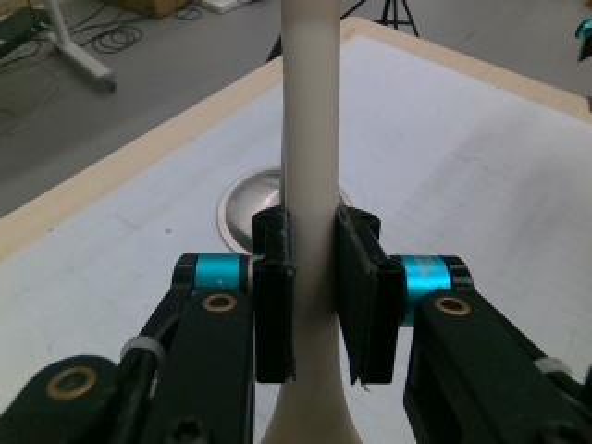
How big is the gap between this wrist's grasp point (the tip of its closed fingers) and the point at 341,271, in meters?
0.015

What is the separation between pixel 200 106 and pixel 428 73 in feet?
1.186

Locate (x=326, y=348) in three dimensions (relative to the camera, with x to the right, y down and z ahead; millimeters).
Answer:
(8, 35, 110)

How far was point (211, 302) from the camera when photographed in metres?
0.071

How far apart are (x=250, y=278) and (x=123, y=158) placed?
463mm

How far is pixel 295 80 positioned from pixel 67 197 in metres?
0.424

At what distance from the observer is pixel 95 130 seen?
58.44 inches

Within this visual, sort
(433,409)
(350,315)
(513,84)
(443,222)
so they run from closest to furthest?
(433,409) → (350,315) → (443,222) → (513,84)

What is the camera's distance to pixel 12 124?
147.3 cm

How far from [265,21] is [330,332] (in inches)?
90.51

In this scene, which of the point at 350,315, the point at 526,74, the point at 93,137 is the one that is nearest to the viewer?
the point at 350,315

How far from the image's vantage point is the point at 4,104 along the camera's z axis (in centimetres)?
154.8

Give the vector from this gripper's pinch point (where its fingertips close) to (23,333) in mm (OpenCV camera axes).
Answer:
(-238, 89, 217)

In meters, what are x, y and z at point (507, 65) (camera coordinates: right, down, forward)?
(1.005, -0.745, 1.957)

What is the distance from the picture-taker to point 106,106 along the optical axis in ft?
5.181

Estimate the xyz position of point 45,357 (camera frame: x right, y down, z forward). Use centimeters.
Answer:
(-20.8, 11.3, 32.0)

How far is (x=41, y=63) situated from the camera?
174.5 centimetres

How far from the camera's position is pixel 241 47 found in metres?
1.933

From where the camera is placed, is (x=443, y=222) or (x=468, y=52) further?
(x=468, y=52)

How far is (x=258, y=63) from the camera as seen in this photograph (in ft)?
6.033

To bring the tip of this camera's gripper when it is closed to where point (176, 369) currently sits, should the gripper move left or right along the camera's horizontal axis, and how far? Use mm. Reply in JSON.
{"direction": "left", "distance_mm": 20}

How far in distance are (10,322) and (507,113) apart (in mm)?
653

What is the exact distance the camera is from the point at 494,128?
561 mm

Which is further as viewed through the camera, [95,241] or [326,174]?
[95,241]

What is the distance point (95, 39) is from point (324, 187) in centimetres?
223.7

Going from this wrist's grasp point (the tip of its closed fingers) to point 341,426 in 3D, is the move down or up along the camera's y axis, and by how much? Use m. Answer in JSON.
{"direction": "down", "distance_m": 0.053}

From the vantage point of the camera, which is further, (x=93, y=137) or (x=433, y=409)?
(x=93, y=137)
